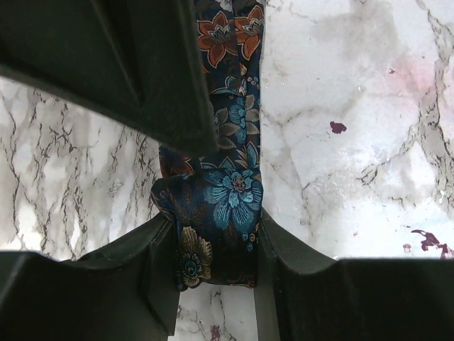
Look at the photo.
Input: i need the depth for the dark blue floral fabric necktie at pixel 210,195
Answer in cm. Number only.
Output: 10.5
